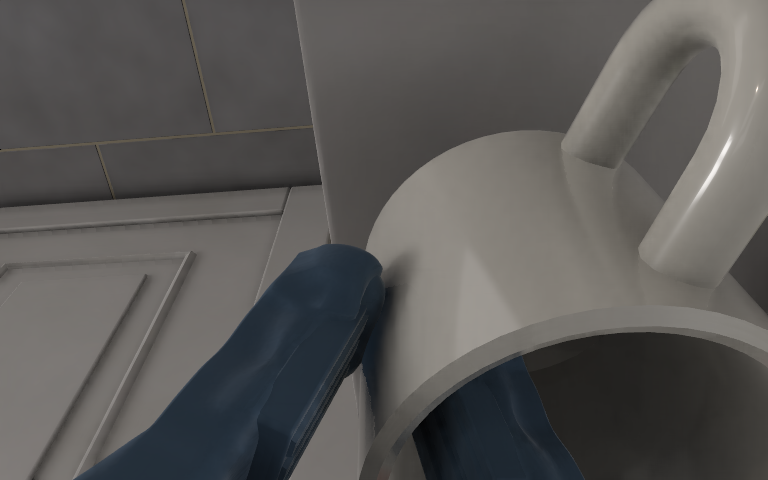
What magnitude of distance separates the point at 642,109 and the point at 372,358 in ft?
0.195

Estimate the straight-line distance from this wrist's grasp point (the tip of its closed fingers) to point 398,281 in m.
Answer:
0.013

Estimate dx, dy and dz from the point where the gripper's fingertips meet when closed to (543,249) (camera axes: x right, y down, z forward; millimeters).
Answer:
(21, -11, -27)

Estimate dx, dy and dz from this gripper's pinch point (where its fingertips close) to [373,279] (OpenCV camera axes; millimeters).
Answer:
(-2, -6, -13)

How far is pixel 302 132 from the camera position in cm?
115.4

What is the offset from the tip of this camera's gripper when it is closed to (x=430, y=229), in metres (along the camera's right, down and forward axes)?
(0.007, -0.014, -0.008)

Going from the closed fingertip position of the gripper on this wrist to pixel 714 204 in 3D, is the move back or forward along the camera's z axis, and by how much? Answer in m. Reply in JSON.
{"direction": "back", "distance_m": 0.039}

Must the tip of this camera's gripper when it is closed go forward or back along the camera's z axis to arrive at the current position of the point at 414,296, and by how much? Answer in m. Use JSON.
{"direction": "back", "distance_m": 0.019}

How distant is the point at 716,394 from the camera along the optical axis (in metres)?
0.122

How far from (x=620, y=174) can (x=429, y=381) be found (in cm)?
5.7

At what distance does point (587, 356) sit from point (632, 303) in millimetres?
79

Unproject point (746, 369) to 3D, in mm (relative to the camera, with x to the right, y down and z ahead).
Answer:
(58, 21, 111)

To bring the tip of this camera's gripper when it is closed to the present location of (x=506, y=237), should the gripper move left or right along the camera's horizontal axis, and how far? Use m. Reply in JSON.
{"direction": "right", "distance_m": 0.017}

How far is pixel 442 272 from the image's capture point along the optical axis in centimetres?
10.2

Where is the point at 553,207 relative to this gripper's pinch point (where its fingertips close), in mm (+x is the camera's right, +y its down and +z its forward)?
(25, -17, -18)

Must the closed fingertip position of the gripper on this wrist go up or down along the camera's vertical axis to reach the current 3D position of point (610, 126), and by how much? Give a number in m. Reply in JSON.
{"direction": "up", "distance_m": 0.031}

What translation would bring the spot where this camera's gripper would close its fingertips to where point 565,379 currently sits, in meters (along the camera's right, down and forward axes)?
(0.040, 0.019, 0.034)

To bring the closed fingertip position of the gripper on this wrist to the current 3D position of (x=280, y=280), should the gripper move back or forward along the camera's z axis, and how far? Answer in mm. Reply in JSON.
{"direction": "back", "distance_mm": 18}

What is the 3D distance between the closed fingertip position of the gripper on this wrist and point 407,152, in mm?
67

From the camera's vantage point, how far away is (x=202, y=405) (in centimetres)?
8.3
